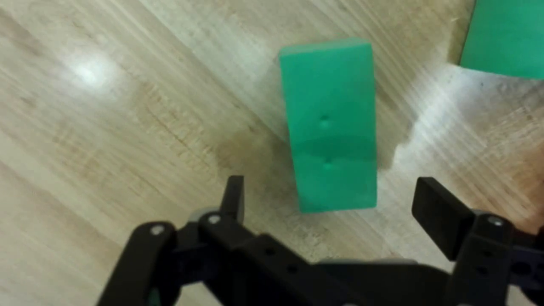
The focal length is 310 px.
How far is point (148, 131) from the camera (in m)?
0.178
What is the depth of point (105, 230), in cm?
20.7
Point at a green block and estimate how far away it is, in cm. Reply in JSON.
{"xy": [327, 69], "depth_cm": 12.7}
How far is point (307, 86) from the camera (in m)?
0.130
